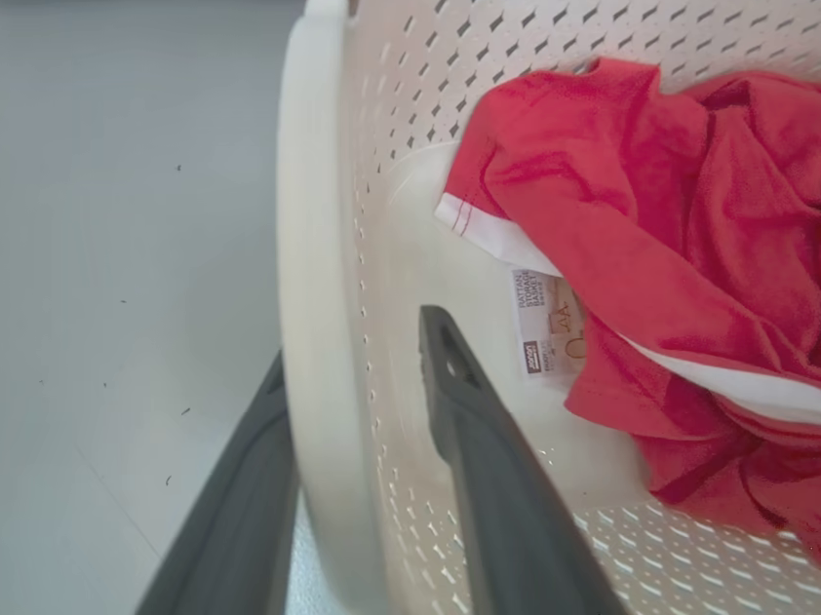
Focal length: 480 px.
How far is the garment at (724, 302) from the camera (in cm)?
20.5
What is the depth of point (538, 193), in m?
0.211
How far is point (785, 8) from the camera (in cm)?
17.2
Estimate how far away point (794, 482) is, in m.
0.170
